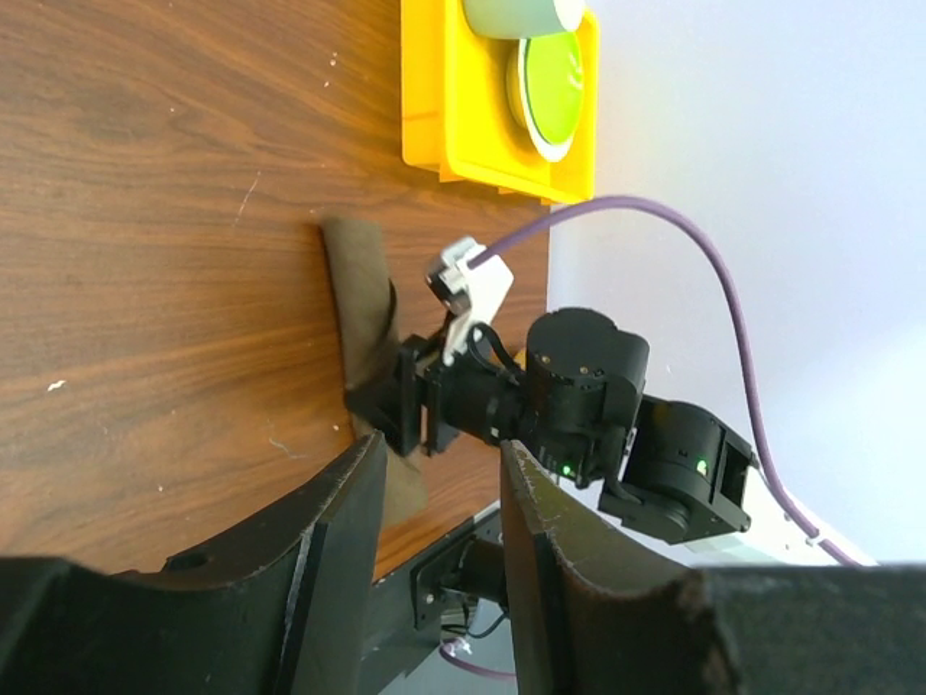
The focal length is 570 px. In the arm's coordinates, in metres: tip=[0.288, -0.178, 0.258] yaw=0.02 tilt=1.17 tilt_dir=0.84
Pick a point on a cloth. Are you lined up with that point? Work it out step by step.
Cloth: pixel (365, 296)
Where the gripper would land if it went straight down: (22, 374)
Gap right in the image ≈ 0.241 m
Gap up in the image ≈ 0.039 m
Image right, in the arm's axes = (cos(yaw), sin(yaw)) = (cos(0.02), sin(0.02)) = (1.000, 0.020)
Image up, in the arm's axes = (-sin(yaw), cos(yaw)) = (-0.020, 1.000)
Move = gap right × image right + gap up × image up = 0.241 × (1.000, 0.020) + 0.039 × (-0.020, 1.000) = (0.240, 0.044) m
New position = tip + move = (0.288, -0.178) + (0.240, 0.044) = (0.528, -0.134) m
Length of the move = √(0.240² + 0.044²) = 0.244 m
Lined up (within 0.02 m)? 0.244 ≥ 0.02, so no
